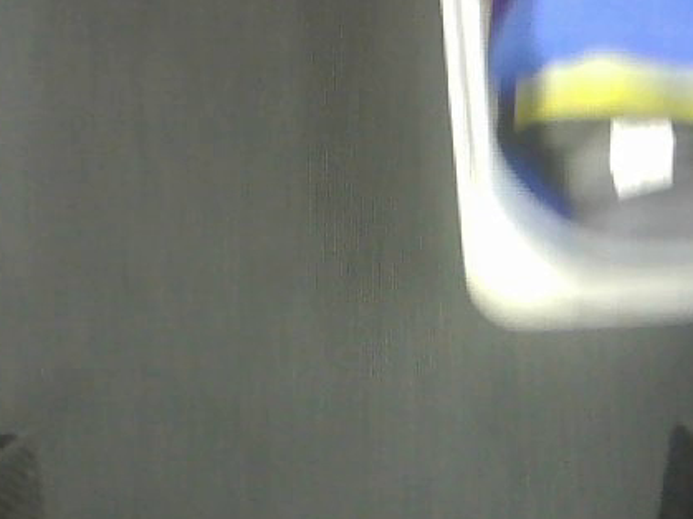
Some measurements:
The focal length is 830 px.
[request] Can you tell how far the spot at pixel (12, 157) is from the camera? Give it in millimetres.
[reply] Maybe 493 mm.
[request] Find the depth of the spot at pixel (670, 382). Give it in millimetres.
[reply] Looks like 435 mm.
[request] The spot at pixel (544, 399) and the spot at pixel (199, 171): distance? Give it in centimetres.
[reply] ~23.3 cm
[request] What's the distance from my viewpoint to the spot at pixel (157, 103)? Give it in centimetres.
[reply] The spot at pixel (157, 103) sits about 49.3 cm away.
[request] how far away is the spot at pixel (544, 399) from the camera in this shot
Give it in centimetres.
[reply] 43.9 cm from the camera.
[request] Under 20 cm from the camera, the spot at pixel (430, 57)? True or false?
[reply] False
